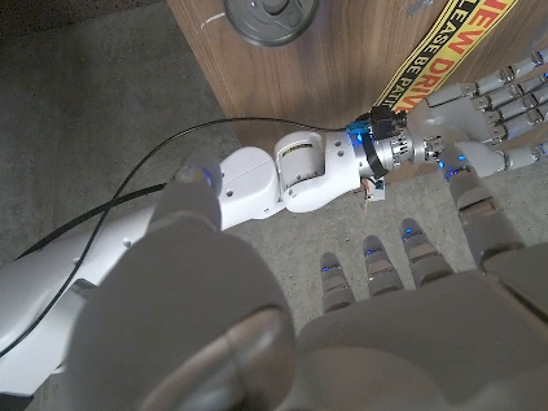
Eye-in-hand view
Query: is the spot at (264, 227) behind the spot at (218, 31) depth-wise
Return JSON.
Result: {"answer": true}
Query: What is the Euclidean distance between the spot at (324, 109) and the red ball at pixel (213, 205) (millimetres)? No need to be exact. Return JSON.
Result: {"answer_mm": null}
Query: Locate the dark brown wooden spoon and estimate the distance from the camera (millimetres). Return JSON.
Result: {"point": null, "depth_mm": null}
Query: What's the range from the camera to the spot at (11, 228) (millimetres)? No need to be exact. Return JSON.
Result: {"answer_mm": 941}
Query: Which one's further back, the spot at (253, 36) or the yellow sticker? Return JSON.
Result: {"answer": "yellow sticker"}
